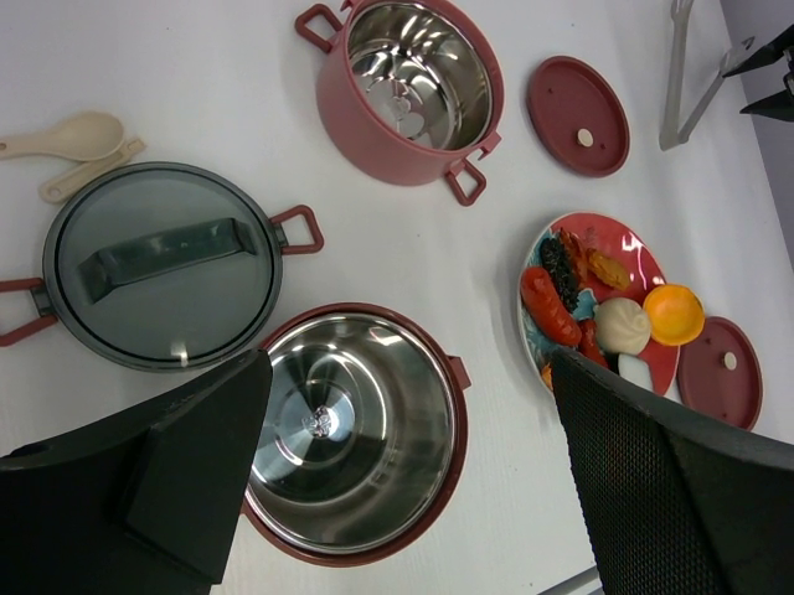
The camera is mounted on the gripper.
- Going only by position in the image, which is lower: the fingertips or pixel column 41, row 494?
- Pixel column 41, row 494.
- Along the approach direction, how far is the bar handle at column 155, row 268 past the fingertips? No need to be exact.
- Approximately 0.12 m.
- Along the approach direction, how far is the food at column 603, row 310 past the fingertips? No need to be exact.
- Approximately 0.22 m.
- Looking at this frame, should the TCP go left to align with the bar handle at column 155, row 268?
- Yes.
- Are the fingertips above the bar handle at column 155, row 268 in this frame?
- No.
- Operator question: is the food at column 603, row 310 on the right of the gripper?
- Yes.
